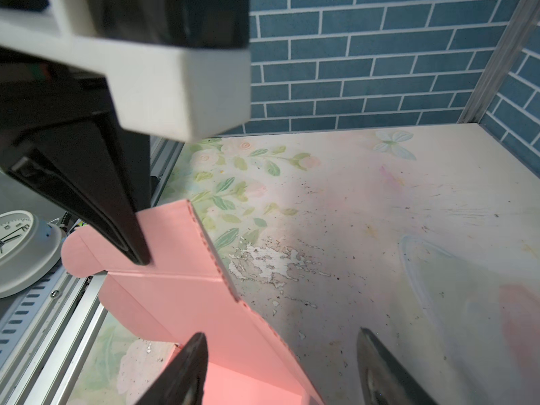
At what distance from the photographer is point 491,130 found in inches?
21.56

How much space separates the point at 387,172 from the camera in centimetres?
44.9

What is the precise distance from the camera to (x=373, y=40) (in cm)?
49.5

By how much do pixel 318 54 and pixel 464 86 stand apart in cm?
37.2

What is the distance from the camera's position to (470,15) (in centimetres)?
46.3

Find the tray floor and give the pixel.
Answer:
(246, 389)

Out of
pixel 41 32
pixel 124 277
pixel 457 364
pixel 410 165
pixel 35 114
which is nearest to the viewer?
pixel 41 32

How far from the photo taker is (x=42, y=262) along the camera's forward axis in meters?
0.340

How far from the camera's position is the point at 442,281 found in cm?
29.7

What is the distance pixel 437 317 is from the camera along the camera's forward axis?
26.8 cm

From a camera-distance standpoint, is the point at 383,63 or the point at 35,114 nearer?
the point at 35,114

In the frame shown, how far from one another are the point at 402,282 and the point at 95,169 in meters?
0.342

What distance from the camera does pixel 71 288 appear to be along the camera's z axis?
331 mm

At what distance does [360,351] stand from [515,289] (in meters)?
0.351

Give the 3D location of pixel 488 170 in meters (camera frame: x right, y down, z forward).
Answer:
(0.426, -0.058, 0.433)

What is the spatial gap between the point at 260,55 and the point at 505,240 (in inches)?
21.64

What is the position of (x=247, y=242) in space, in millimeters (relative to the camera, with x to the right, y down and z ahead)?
(-35, 61, 363)

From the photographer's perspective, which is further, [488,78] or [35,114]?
[488,78]
